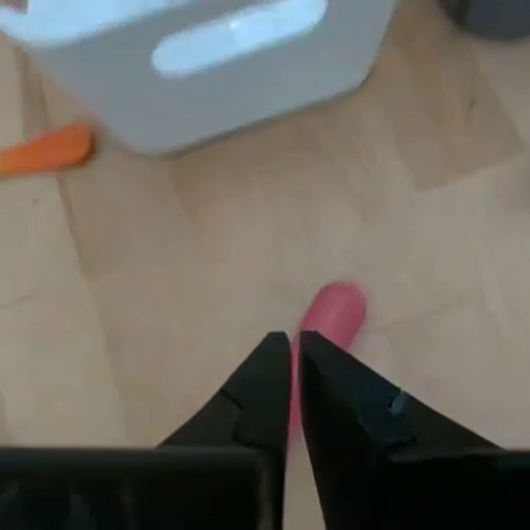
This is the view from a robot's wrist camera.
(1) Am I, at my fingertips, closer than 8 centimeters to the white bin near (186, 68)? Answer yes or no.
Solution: no
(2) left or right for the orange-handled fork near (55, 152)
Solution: left
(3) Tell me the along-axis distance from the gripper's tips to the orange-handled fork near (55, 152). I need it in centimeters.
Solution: 12.2 centimeters
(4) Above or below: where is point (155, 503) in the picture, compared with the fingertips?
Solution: below
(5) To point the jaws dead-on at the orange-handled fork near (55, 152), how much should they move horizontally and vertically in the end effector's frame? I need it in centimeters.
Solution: 9.7 centimeters to the left; 2.8 centimeters up
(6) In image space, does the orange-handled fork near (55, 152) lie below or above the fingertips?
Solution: above
